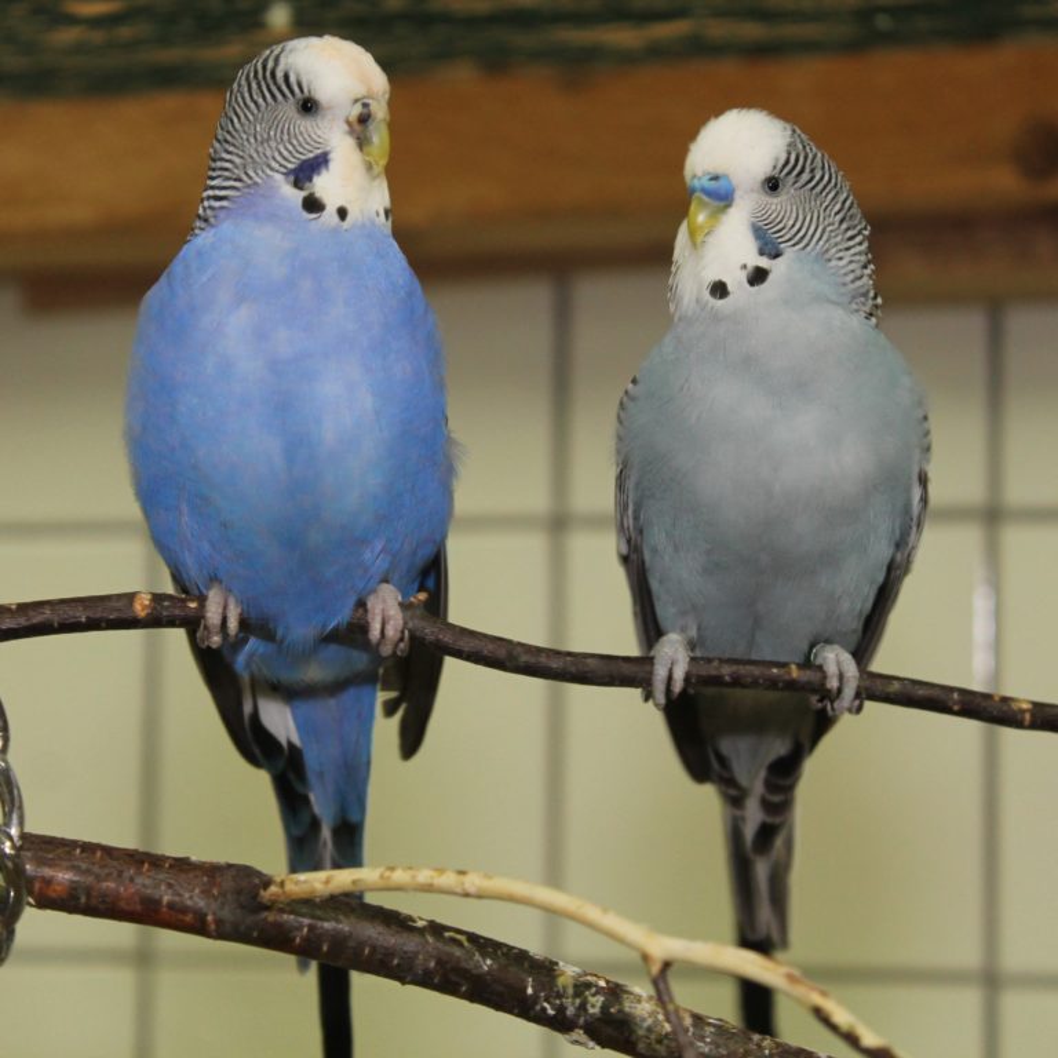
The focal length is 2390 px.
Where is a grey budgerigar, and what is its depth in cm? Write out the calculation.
Pixel: (768, 482)
Endpoints: (754, 1027), (774, 117)
Apparent size = √((774 − 754)² + (1027 − 117)²) = 910 px
True size ≈ 17.0 cm
Depth = focal length × true size / apparent size = 2390 × 17.0 / 910 = 44.6 cm
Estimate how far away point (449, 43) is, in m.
0.526
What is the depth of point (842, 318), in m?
0.446
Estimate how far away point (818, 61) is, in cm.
53.2
